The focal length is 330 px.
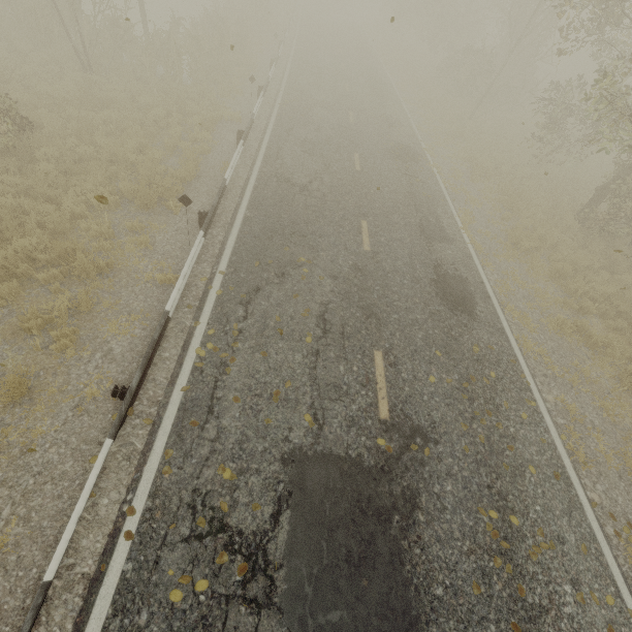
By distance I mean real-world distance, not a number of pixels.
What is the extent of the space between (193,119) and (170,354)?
10.3 meters

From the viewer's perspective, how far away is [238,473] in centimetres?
488

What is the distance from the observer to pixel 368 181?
1217cm

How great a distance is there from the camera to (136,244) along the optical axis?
312 inches

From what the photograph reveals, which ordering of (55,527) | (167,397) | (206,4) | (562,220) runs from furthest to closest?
(206,4)
(562,220)
(167,397)
(55,527)

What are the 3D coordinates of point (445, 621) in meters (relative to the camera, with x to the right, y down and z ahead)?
(1.66, 3.91, 4.19)

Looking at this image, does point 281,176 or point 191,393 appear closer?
point 191,393

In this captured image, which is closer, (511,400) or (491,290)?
(511,400)

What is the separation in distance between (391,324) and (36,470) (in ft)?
21.9

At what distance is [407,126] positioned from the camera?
58.0 feet

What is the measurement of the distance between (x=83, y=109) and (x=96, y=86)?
6.49 feet

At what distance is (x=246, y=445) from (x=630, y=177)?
51.8 feet

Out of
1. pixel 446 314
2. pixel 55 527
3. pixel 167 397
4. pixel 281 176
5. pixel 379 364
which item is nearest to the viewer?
pixel 55 527

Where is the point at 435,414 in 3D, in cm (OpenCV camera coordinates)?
(224, 186, 621)

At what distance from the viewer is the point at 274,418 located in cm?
553

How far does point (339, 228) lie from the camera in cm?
972

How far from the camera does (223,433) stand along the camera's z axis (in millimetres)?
5236

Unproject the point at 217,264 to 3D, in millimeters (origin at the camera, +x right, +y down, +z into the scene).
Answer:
(-2360, -1215, 7885)

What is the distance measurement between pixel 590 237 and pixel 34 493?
1830cm

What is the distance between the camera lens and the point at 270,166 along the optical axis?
11574 mm

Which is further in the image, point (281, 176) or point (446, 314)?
point (281, 176)

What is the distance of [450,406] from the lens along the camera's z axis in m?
6.41

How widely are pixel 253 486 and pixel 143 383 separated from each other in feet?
8.65
